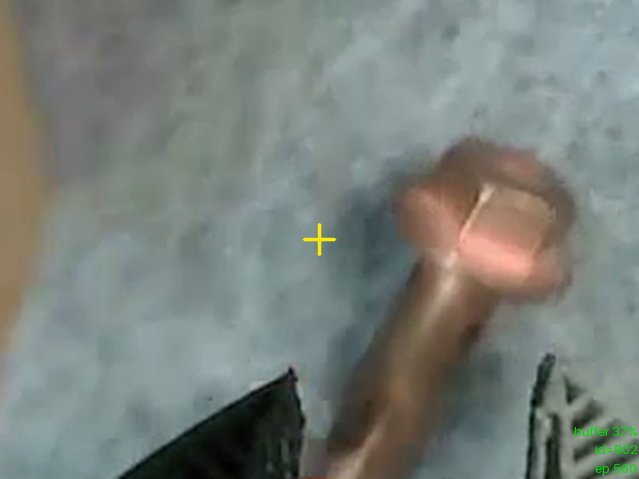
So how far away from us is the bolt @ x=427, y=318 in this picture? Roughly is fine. Depth: 13 centimeters.
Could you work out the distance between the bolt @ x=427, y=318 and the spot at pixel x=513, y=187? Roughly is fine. Close to 2 centimeters.
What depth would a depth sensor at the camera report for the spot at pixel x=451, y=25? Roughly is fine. Estimated at 12 centimeters.
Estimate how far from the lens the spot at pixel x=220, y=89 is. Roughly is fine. It's 12 centimeters away.
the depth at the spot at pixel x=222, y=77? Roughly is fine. Approximately 12 centimeters.
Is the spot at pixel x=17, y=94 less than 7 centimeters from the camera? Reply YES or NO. NO.
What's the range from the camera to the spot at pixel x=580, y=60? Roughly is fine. Approximately 13 centimeters.
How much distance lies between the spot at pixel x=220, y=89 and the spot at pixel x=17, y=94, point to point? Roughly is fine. ~2 centimeters
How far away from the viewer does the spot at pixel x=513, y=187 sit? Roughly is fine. That's 13 centimeters.
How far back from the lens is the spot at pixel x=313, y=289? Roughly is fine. About 13 centimeters.
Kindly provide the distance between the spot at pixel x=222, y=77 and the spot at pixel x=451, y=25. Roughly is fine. Straight line: 3 centimeters.
